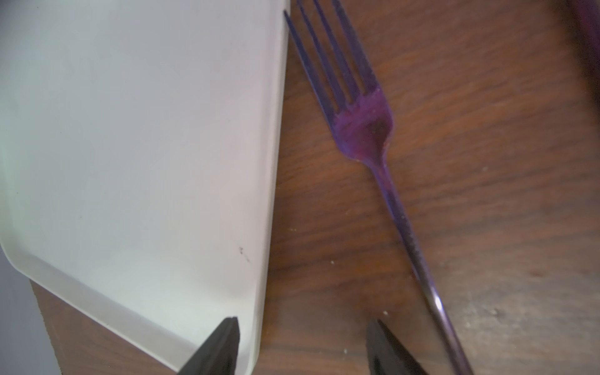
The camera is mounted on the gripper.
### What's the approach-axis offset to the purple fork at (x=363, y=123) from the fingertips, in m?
0.033

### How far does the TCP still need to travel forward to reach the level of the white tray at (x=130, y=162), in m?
0.083

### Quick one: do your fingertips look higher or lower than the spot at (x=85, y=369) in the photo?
higher

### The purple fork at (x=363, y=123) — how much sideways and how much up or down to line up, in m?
0.027 to the right; 0.076 up

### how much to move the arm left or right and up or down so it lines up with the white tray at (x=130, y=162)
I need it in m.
0.120 to the left; 0.046 up

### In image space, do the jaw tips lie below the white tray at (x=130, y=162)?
yes

